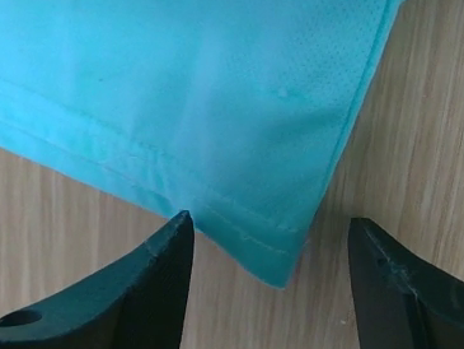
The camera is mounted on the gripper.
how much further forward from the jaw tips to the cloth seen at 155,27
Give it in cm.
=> 5.6 centimeters from the fingertips.
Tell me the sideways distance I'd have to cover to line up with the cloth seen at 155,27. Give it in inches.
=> 1.5 inches left, approximately.
